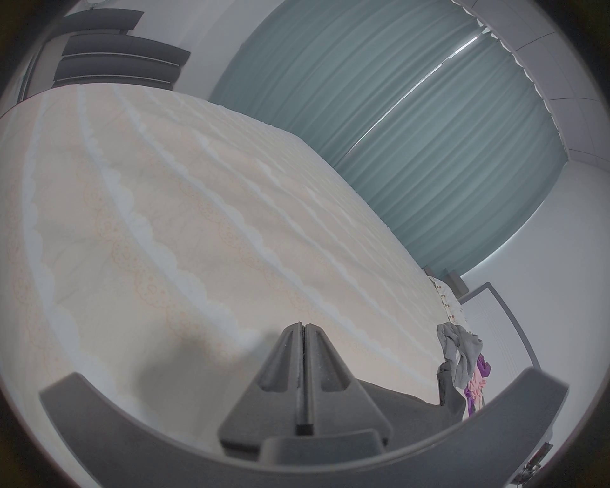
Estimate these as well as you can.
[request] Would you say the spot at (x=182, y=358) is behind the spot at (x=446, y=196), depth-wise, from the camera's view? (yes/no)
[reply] No
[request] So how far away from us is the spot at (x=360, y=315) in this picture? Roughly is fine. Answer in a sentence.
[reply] Seen from the camera, the spot at (x=360, y=315) lies at a depth of 204 mm.
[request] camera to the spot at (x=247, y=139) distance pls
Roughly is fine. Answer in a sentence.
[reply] The range from the camera to the spot at (x=247, y=139) is 340 mm.
